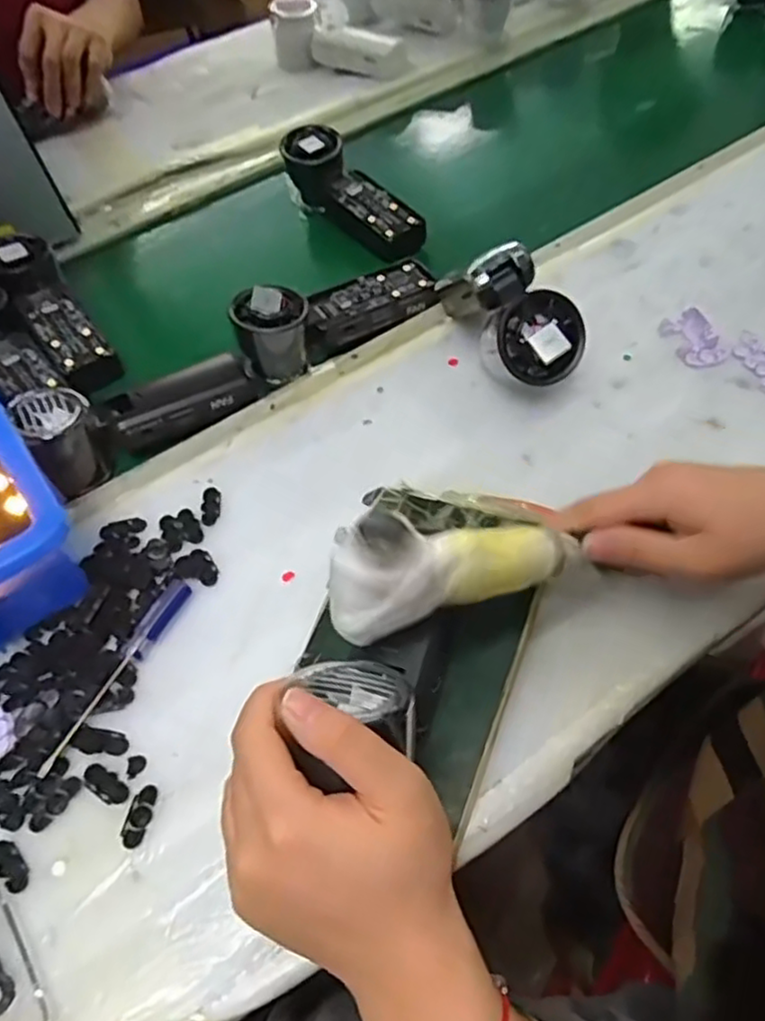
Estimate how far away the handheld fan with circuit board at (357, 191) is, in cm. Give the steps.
Edge pixels: (286, 133), (410, 256)
Real size across the line of sight ~ 15.7 cm
Size in the image = sqrt((410 - 286)**2 + (256 - 133)**2) = 175 px
Focal length ~ 670 px
Depth = focal length * real size / size in the image = 670 * 15.7 / 175 = 60.1 cm
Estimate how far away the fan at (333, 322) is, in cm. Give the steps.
Edge pixels: (239, 350), (418, 261)
Real size across the line of sight ~ 15.4 cm
Size in the image = sqrt((418 - 239)**2 + (350 - 261)**2) = 200 px
Depth = focal length * real size / size in the image = 670 * 15.4 / 200 = 51.6 cm
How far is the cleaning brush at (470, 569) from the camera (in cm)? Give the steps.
Edge pixels: (331, 622), (573, 538)
Real size across the line of sight ~ 12.0 cm
Size in the image = sqrt((573 - 331)**2 + (622 - 538)**2) = 256 px
Depth = focal length * real size / size in the image = 670 * 12.0 / 256 = 31.4 cm
